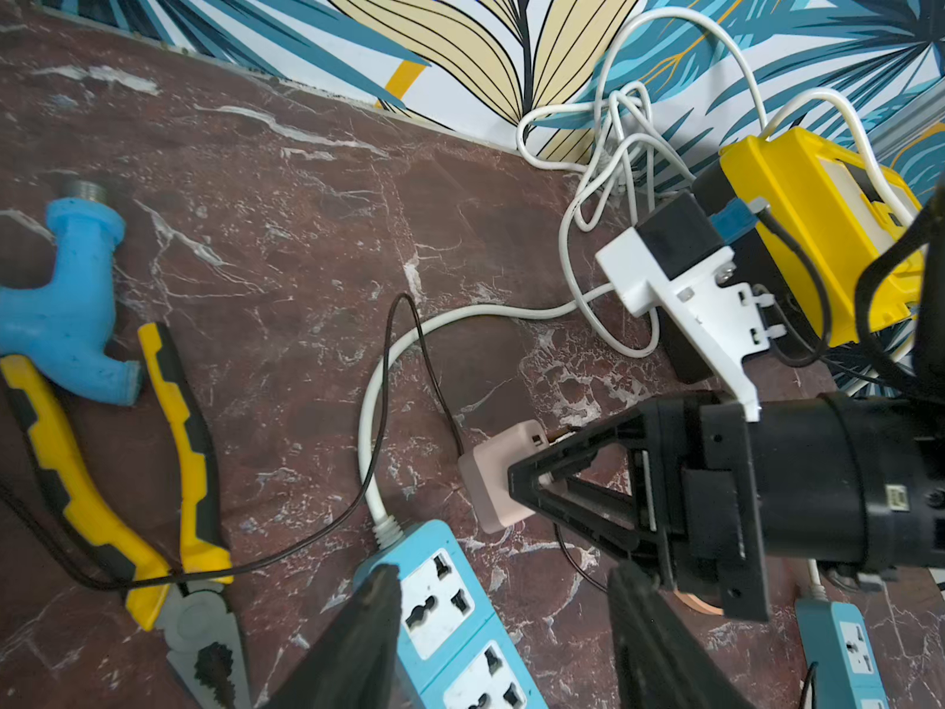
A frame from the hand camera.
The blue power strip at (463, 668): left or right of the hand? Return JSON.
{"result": "left"}
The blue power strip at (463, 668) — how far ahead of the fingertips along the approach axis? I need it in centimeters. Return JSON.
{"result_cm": 4.6}
